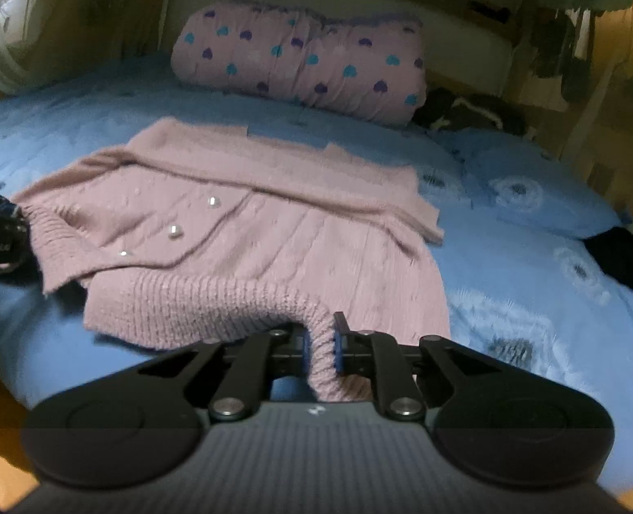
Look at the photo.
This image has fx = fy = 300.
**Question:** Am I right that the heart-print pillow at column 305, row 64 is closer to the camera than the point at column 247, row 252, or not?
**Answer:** no

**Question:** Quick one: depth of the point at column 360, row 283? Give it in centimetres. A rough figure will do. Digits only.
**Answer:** 24

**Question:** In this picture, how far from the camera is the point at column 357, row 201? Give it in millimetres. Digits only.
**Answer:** 325

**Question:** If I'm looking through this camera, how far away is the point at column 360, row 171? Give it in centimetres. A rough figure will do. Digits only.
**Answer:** 42

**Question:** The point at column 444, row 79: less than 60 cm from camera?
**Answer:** no

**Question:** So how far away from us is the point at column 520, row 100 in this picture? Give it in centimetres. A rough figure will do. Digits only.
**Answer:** 99

